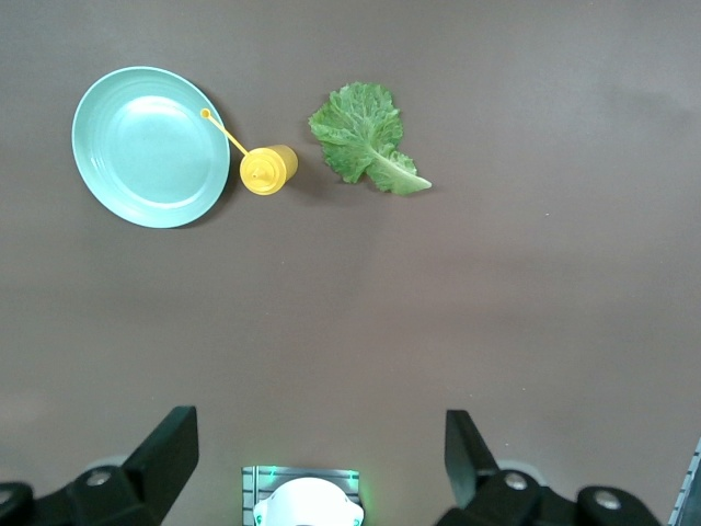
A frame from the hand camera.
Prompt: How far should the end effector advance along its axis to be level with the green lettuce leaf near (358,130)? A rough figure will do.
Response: 40cm

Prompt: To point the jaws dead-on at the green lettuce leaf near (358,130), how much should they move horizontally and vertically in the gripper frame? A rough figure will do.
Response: 2cm right, 19cm up

